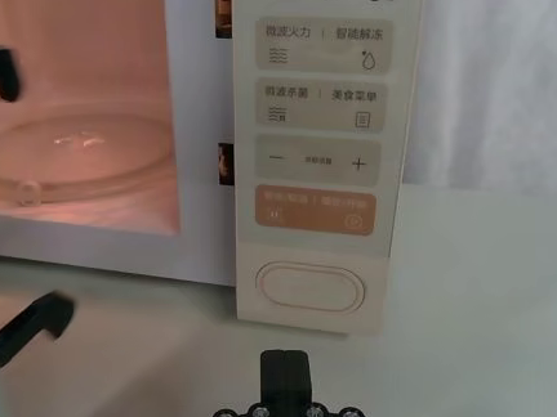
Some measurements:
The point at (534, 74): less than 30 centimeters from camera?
Nope.
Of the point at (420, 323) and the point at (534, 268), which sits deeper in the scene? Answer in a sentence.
The point at (534, 268) is farther.
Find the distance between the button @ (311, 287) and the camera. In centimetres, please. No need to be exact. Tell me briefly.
Somewhere near 27 centimeters.
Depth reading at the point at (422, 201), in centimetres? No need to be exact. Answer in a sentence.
Its depth is about 46 centimeters.
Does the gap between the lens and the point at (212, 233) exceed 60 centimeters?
Nope.
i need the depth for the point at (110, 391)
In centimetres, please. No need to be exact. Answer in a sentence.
It's 26 centimeters away.
